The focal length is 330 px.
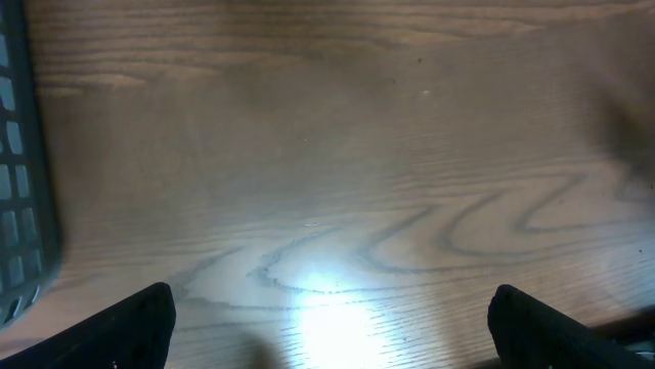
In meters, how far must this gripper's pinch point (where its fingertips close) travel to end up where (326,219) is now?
0.265

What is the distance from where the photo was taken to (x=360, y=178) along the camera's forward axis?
0.364 metres

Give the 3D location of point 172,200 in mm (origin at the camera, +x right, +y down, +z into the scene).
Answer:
(-161, 15, 339)

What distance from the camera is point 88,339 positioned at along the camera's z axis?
0.064 meters

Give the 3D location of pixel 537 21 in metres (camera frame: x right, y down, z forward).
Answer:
(0.243, -0.193, 0.384)

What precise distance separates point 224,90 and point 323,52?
11.2cm

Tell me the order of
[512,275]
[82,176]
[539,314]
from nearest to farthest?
[539,314]
[82,176]
[512,275]

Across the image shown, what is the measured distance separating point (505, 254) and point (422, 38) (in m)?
0.266

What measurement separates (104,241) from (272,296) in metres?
0.178

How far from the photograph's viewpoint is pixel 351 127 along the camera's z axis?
36.0 centimetres

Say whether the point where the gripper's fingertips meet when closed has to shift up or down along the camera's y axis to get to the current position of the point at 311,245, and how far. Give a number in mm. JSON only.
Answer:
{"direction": "down", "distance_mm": 30}

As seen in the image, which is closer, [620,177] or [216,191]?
[216,191]

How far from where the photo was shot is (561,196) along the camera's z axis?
0.396 meters

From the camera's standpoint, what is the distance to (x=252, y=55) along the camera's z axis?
1.128ft

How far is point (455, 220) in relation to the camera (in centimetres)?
38.0

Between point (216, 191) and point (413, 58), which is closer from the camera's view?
point (216, 191)

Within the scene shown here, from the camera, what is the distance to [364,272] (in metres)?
0.368

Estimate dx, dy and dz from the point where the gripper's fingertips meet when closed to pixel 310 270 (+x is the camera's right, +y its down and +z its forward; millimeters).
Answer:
(-20, 57, 265)

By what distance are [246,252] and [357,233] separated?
12.1cm

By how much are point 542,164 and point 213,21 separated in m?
0.402

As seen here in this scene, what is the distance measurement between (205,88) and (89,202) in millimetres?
162

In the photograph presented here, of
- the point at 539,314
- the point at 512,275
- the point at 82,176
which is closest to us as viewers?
the point at 539,314

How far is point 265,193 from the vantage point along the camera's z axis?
13.82 inches

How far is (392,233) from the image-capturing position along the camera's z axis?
0.370 metres

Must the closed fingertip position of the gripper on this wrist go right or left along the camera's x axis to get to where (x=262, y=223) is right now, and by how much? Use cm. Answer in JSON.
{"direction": "left", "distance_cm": 7.0}

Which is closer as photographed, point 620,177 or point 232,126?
point 232,126

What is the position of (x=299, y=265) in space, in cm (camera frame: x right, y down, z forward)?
(-3.3, 8.6, 35.8)
